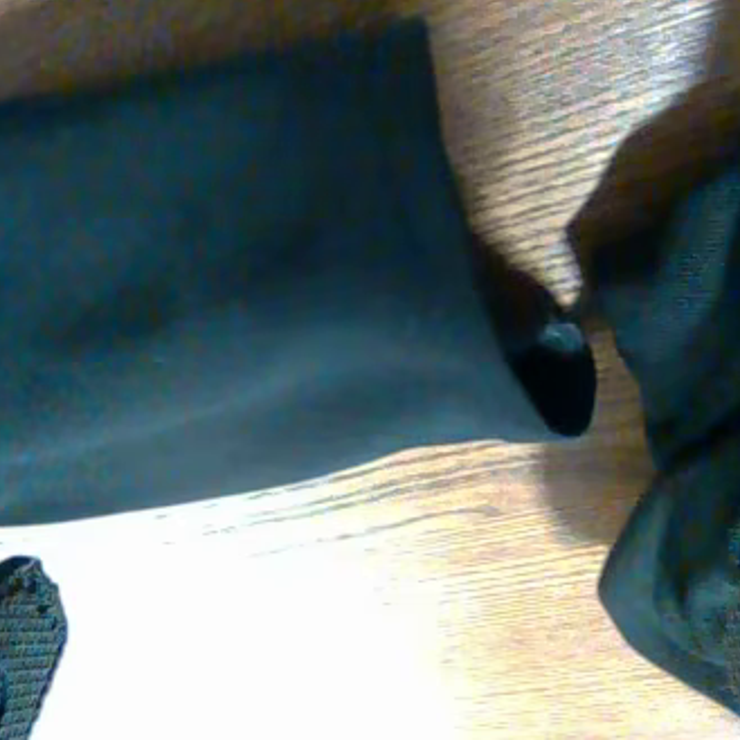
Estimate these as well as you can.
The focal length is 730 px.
Question: Give the sideways, vertical and forward/back distances from the fingertips to the dark garment at pixel (122, 300).
A. right: 5.0 centimeters, down: 2.1 centimeters, forward: 5.3 centimeters
B. left: 5.0 centimeters, up: 2.1 centimeters, forward: 5.3 centimeters
C. right: 5.0 centimeters, up: 2.1 centimeters, forward: 5.3 centimeters
D. left: 5.0 centimeters, down: 2.1 centimeters, forward: 5.3 centimeters
Answer: B

